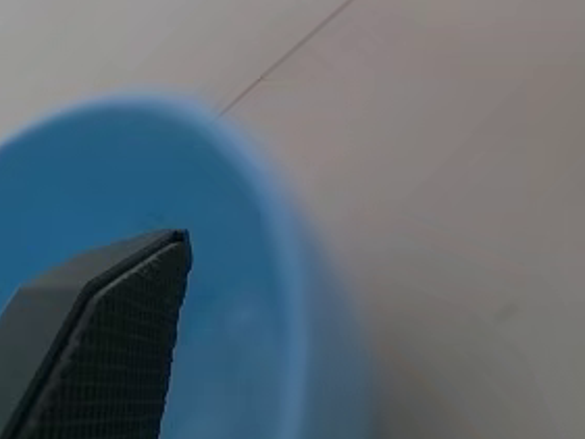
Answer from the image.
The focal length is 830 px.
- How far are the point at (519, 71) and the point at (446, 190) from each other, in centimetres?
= 3.5
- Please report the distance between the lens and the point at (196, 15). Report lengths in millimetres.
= 294
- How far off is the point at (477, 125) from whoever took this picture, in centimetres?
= 19.7
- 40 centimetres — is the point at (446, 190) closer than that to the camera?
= Yes
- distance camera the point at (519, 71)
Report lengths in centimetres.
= 19.5
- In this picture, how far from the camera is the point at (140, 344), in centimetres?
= 8.8
